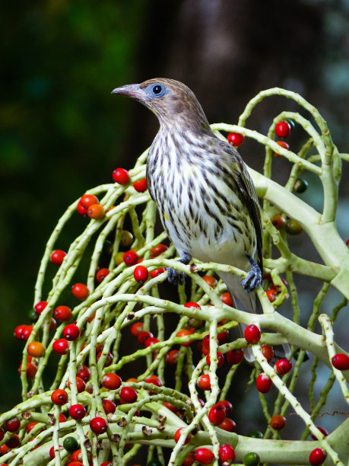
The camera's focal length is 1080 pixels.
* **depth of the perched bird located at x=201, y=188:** 85 cm
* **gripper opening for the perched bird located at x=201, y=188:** 8 cm
